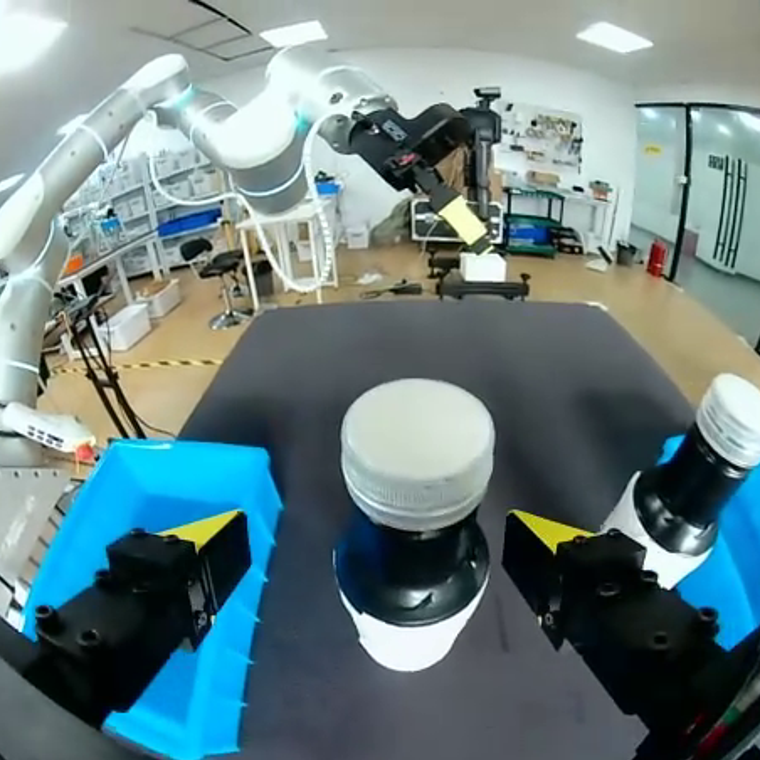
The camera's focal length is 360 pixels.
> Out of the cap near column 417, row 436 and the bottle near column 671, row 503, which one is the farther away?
The bottle.
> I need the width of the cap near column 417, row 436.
3.7 cm.
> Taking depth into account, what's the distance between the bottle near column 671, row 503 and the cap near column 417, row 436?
13.0 cm.
